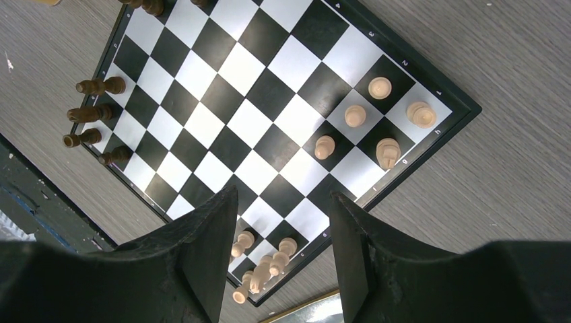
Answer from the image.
Q: Still short of the board at pixel x=246, y=72 after the jaws advance 7 cm straight ahead?
A: Yes
Q: How much reach is still needed along the approach axis to get level with the dark pawn at pixel x=89, y=137, in cm?
A: 12.8 cm
Q: Can you confirm the dark pawn at pixel x=89, y=137 lies to the right of the end effector?
A: No
Q: Operator question: is the board at pixel x=246, y=72 on the right of the gripper?
A: No
